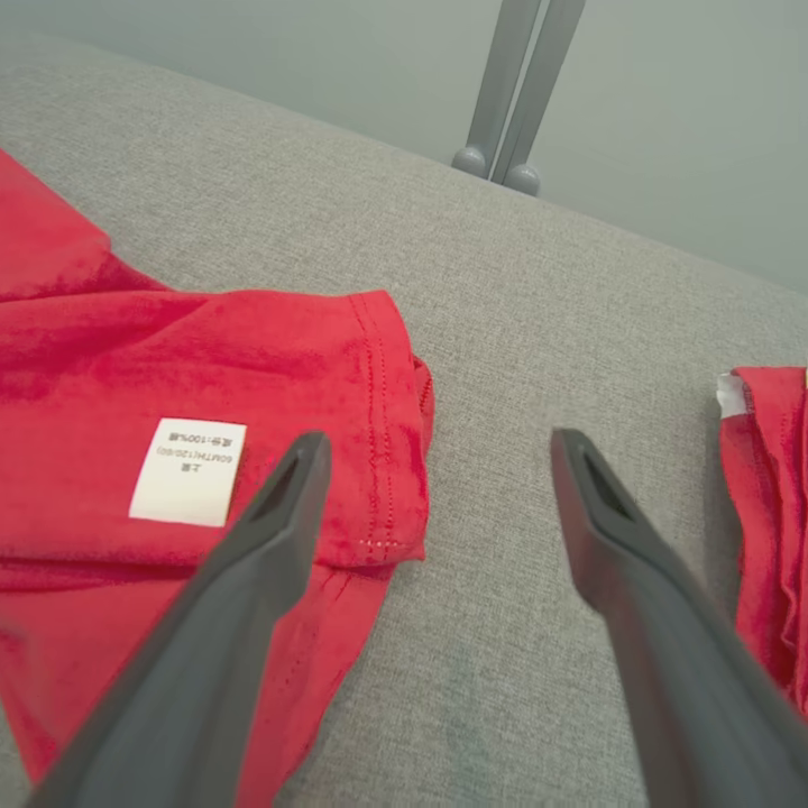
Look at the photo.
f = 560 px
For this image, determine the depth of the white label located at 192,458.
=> Roughly 16.3 centimetres.
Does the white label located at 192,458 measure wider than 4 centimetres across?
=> No.
